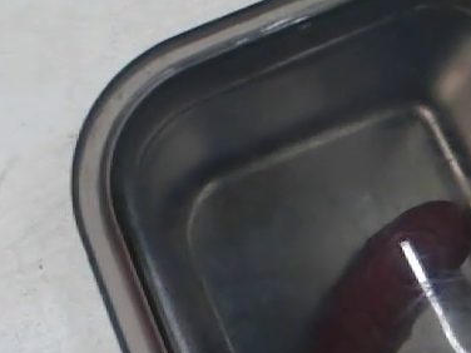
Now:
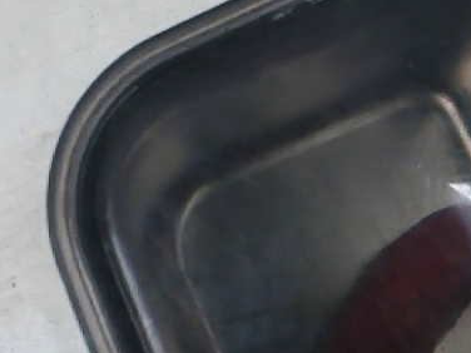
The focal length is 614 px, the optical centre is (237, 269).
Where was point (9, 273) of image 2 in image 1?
[36, 256]
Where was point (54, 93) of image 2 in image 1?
[80, 98]
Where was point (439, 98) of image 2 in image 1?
[420, 109]
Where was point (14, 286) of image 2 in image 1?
[41, 267]
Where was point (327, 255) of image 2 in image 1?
[320, 245]
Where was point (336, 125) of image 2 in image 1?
[329, 131]
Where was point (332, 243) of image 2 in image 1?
[324, 234]
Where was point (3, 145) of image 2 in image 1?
[33, 143]
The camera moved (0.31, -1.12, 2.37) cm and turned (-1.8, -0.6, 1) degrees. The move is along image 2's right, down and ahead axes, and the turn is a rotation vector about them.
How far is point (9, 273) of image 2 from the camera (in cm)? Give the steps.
Same point in image 1: (36, 256)
Lens distortion: small
Without the rotation = (36, 256) rotated by (1.8, 0.6, -1) degrees = (43, 240)
Parallax in x = 43 − 9 = 34 px
Pixels from centre = 43 − 237 = -194 px
Depth = (focal length × move right − pixels from centre × move ahead) ÷ parallax = (614 × 0.31 − (-194) × 2.37) ÷ 34 = (190.34 − (-459.78)) ÷ 34 = 650.12 ÷ 34 = 19.1 cm
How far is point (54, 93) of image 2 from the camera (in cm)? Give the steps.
Same point in image 1: (80, 98)
Lens distortion: small
Without the rotation = (80, 98) rotated by (1.8, 0.6, -1) degrees = (82, 80)
Parallax in x = 82 − 54 = 28 px
Pixels from centre = 82 − 237 = -155 px
Depth = (focal length × move right − pixels from centre × move ahead) ÷ parallax = (614 × 0.31 − (-155) × 2.37) ÷ 28 = (190.34 − (-367.35)) ÷ 28 = 557.69 ÷ 28 = 19.9 cm
